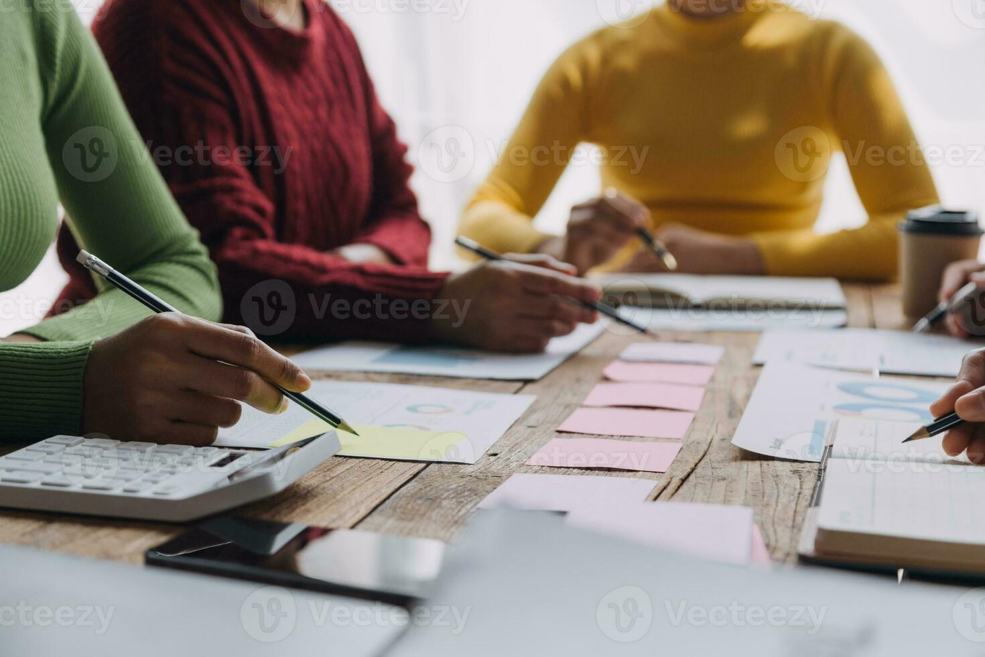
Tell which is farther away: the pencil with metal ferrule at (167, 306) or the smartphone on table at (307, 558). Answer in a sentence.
Of the pencil with metal ferrule at (167, 306) and the smartphone on table at (307, 558), the one with the larger depth is the pencil with metal ferrule.
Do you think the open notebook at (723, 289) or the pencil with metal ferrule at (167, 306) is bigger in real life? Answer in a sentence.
Comparing the real dimensions of the open notebook at (723, 289) and the pencil with metal ferrule at (167, 306), the bigger is the open notebook.
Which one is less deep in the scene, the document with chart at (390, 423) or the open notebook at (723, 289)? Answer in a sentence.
Of the document with chart at (390, 423) and the open notebook at (723, 289), the lower depth value goes to the document with chart.
